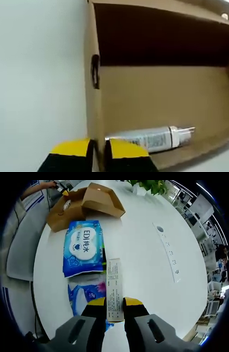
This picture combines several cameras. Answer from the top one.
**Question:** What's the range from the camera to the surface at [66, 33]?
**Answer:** 23.2 cm

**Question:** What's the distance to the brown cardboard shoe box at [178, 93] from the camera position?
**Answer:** 23.4 cm

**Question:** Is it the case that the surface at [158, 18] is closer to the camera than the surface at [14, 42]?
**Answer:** yes

